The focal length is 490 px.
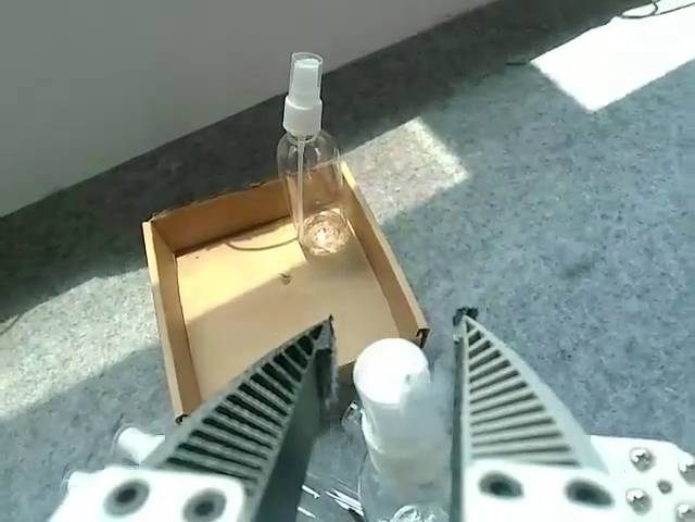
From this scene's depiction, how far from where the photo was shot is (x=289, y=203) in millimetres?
347

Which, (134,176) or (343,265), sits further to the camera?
(134,176)

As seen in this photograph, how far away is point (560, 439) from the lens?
0.282 ft

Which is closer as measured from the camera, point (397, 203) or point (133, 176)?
point (397, 203)

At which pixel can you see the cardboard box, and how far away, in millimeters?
[164,295], 325 millimeters

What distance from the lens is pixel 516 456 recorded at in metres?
0.084

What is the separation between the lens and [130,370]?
0.334m

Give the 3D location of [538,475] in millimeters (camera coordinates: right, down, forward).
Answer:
(29, 33, 75)

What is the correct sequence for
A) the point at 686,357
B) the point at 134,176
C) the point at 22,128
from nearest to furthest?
the point at 686,357, the point at 22,128, the point at 134,176

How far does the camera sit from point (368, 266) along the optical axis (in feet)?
1.202

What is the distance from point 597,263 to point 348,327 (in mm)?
188

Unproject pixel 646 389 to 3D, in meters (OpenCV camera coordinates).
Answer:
(0.187, 0.081, 0.307)

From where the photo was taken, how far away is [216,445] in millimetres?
91

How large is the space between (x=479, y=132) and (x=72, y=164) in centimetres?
35.5

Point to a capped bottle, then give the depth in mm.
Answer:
[310, 185], 329 mm

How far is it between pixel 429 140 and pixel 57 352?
0.338 metres

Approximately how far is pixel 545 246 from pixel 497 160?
9.3cm

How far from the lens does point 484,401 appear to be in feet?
0.323

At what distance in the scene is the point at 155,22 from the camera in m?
0.376
